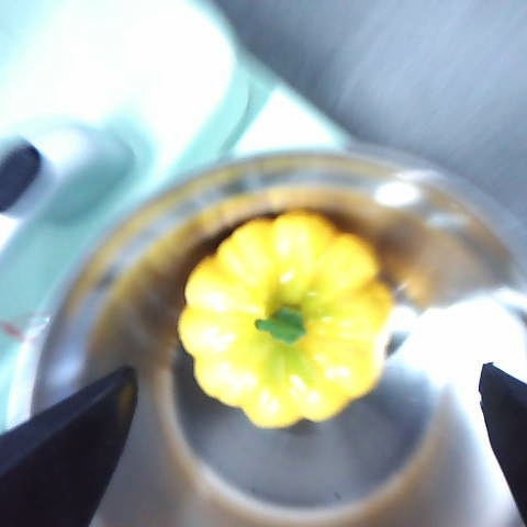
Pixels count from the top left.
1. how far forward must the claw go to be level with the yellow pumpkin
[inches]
1.8
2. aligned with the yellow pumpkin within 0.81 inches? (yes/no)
yes
